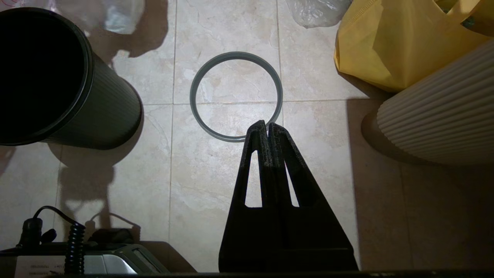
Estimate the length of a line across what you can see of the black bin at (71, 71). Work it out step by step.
Physical span ≈ 24.0 cm
Edge pixels: (71, 22), (71, 145)
Apparent span = 145 − 22 = 123 px
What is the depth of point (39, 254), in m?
0.394
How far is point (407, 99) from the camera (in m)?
0.486
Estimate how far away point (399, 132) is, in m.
0.518
